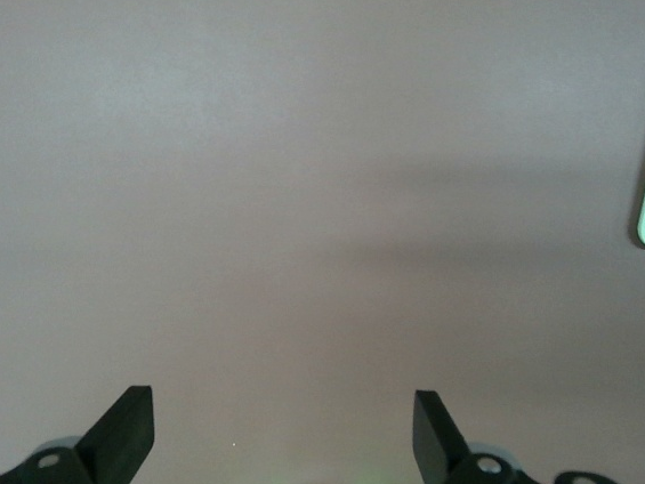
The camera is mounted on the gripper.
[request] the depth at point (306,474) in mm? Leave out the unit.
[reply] 681
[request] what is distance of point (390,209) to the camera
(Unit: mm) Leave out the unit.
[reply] 583
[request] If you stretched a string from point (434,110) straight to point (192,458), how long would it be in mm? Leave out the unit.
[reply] 618
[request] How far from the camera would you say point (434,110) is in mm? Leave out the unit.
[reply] 553
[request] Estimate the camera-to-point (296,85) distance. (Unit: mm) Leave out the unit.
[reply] 545
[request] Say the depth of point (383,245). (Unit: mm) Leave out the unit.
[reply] 595
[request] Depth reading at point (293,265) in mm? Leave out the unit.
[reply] 601
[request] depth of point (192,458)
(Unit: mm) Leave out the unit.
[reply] 675
